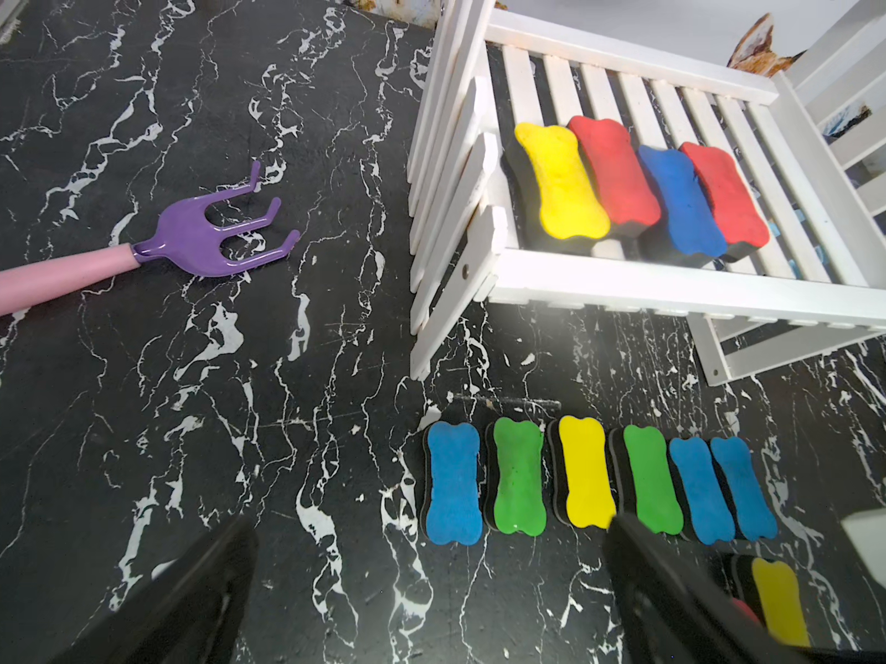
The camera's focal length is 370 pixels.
> Please give the horizontal and the vertical move that line up the jaws with the pink handle at pixel (86,270). Use cm.
Move 23.5 centimeters to the left and 0.5 centimeters up to align with the pink handle at pixel (86,270).
> Tell me the along-axis distance from the gripper's tips to the pink handle at pixel (86,270). Use cm.
I'd say 17.7 centimeters.
